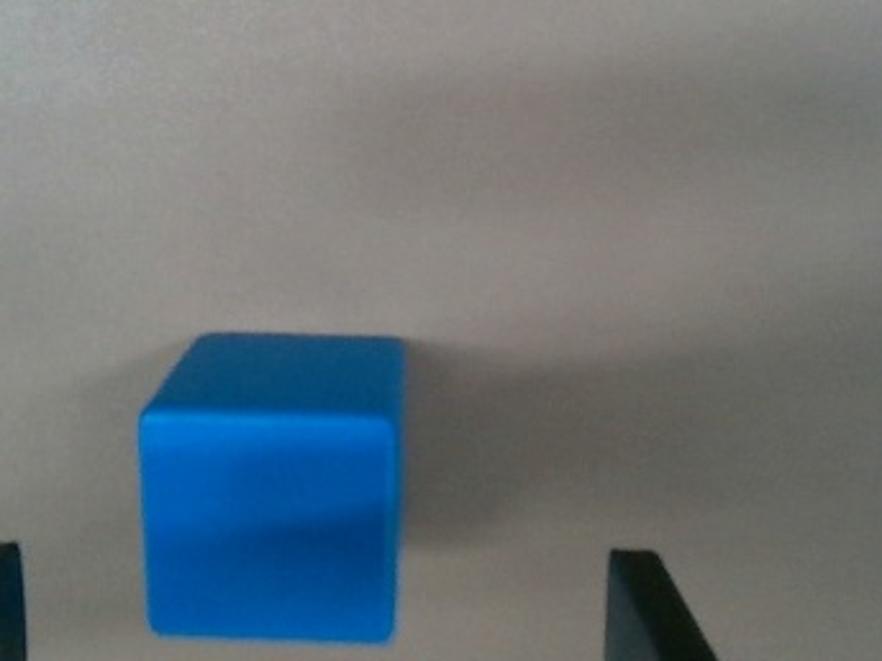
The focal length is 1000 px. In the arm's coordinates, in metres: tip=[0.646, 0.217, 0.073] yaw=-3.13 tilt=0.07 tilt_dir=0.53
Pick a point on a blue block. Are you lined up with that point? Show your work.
Blue block: pixel (275, 482)
Where the gripper would land: (341, 505)
Offset right in the image ≈ -0.012 m
Offset up in the image ≈ 0.005 m
Image right, in the arm's axes = (cos(yaw), sin(yaw)) = (cos(-3.13), sin(-3.13)) = (-1.000, -0.012)
Image up, in the arm's axes = (-sin(yaw), cos(yaw)) = (0.012, -1.000)
Move = offset right × image right + offset up × image up = -0.012 × (-1.000, -0.012) + 0.005 × (0.012, -1.000) = (0.012, -0.005) m
New position = tip + move = (0.646, 0.217) + (0.012, -0.005) = (0.658, 0.212) m
Length of the move = √(0.012² + (-0.005)²) = 0.013 m
Lined up (within 0.02 m)? 0.013 < 0.02, so yes
